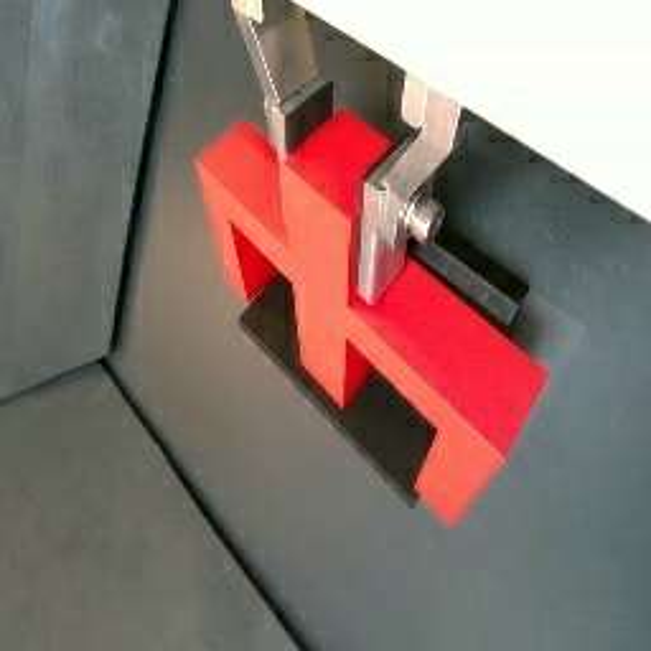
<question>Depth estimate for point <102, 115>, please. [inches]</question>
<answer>11.2</answer>
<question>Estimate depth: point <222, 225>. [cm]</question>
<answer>20.0</answer>
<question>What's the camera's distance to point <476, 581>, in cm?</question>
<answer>20.9</answer>
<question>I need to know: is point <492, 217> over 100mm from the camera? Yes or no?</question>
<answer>yes</answer>
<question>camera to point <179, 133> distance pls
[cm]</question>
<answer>28.6</answer>
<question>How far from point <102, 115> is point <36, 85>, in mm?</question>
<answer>42</answer>
